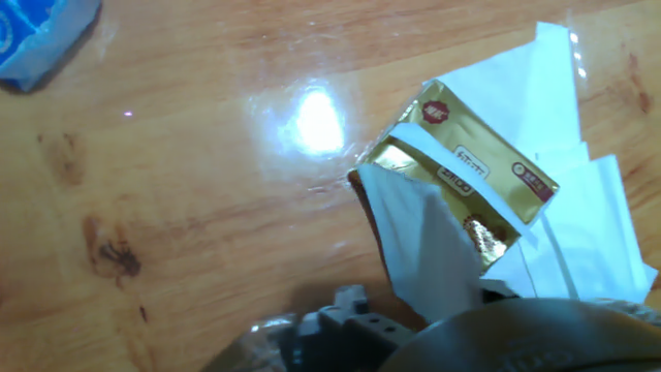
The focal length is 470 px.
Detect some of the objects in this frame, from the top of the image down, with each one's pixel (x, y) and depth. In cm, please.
blue plastic package: [34, 34]; 32.6 cm
white paper: [527, 93]; 38.3 cm
white paper: [554, 162]; 37.8 cm
gold foil packet: [525, 188]; 32.4 cm
white paper: [590, 222]; 37.4 cm
white paper: [546, 265]; 37.0 cm
white paper: [511, 268]; 37.0 cm

